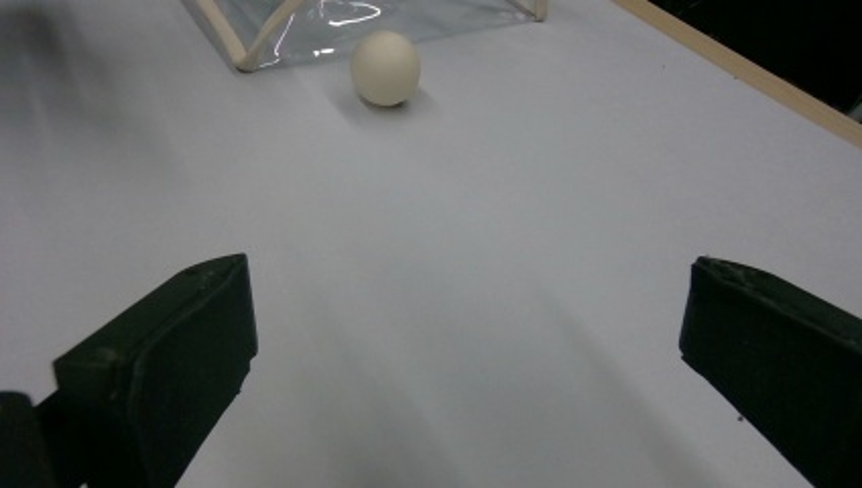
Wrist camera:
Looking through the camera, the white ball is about 235 millimeters away.
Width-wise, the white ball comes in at 37 millimeters.
